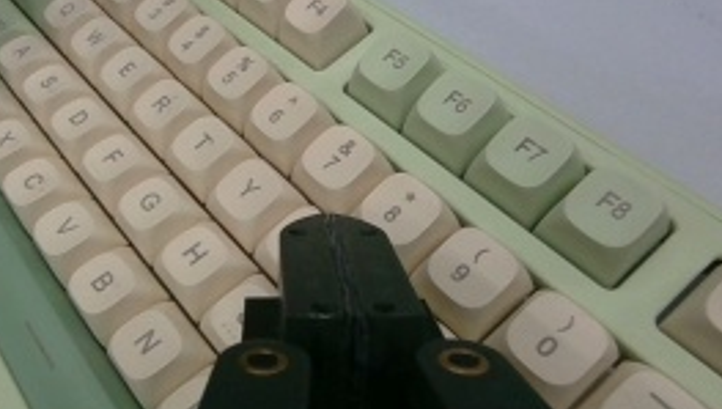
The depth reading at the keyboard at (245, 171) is 0.137 m.
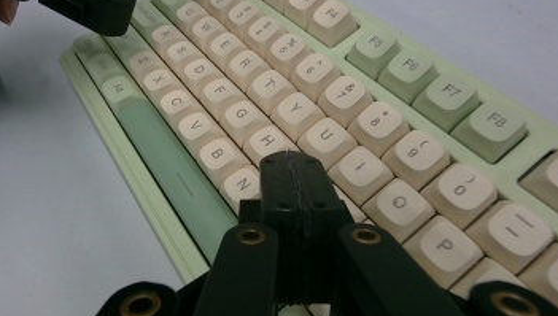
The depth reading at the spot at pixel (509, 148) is 0.132 m.
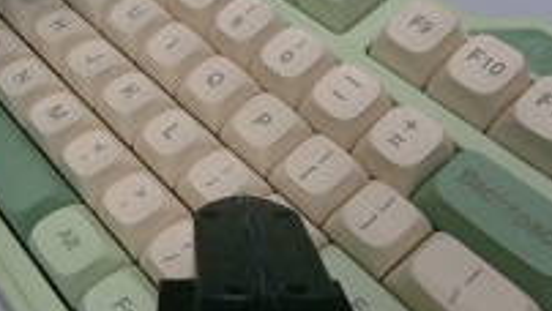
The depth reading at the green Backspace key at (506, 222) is 0.134 m.
